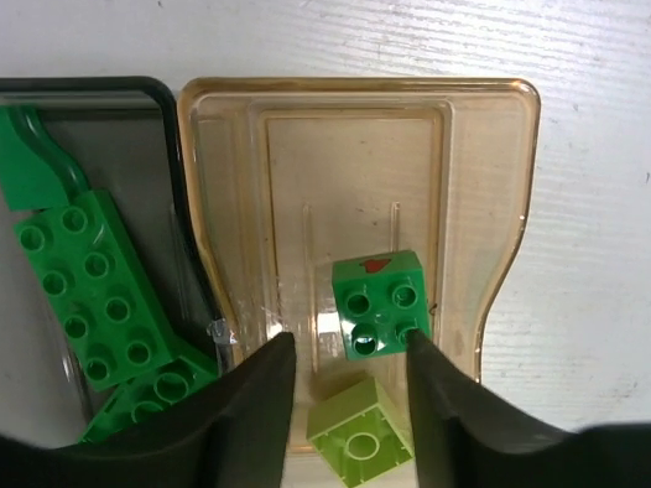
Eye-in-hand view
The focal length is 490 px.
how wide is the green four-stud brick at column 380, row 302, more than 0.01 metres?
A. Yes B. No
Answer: A.
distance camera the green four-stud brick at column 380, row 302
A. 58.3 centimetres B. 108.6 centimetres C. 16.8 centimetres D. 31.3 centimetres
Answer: C.
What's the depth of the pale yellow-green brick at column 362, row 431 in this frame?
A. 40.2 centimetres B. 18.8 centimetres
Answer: B.
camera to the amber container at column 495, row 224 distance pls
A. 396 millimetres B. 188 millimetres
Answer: B.
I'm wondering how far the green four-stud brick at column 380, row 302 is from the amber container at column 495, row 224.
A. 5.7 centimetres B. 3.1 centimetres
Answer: A.
